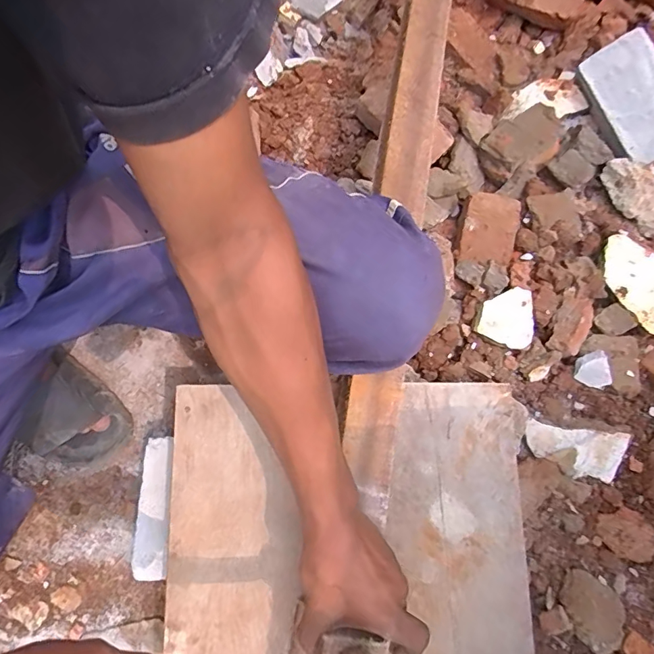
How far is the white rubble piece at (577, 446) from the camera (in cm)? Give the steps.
Edges: (524, 436), (626, 452)
Actual size ≈ 14.7 cm
Size in pixels = sqrt((626 - 524)^2 + (452 - 436)^2) = 103 px
Focal length ≈ 450 px
Distance = focal length * actual size / size in pixels = 450 * 14.7 / 103 = 64.2 cm
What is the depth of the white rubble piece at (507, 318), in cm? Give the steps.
Edges: (515, 287), (515, 350)
Actual size ≈ 9.2 cm
Size in pixels = 350 - 287 = 63 px
Distance = focal length * actual size / size in pixels = 450 * 9.2 / 63 = 65.7 cm
